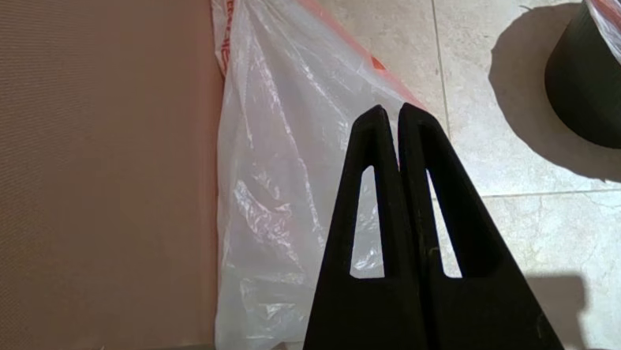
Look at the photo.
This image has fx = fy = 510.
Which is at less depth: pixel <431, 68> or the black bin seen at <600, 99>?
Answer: That would be the black bin seen at <600, 99>.
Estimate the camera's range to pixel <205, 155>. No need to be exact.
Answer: About 50 cm.
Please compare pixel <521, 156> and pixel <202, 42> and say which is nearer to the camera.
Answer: It looks like pixel <202, 42> is nearer.
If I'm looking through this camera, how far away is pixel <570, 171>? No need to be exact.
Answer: It's roughly 70 cm from the lens.
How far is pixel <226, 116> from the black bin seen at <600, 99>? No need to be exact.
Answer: I'd say 46 cm.
